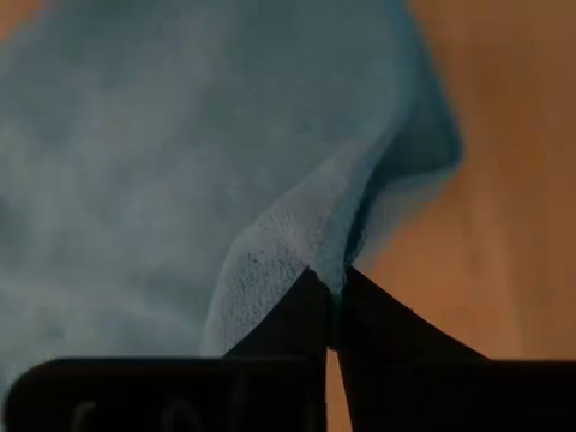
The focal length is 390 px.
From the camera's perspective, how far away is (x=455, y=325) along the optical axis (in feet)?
0.500

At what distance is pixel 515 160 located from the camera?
12.8 centimetres

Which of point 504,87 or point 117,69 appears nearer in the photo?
point 504,87

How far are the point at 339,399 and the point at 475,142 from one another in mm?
126

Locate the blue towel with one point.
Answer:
[295, 245]

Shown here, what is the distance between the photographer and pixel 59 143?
0.563 ft

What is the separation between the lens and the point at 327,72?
0.441ft

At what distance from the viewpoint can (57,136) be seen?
171mm

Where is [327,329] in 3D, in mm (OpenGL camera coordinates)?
(7, -20, -70)

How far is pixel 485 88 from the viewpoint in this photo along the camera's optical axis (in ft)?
0.407

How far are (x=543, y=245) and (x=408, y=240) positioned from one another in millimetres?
47

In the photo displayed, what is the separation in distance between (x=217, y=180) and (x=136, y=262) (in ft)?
0.199

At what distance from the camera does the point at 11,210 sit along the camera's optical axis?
0.627 feet

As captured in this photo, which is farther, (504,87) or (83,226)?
(83,226)

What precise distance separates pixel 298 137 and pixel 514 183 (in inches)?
3.04

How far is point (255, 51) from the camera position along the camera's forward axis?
138 millimetres

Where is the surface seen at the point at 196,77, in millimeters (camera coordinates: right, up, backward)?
(-34, 52, -147)

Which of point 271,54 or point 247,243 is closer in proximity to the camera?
point 271,54
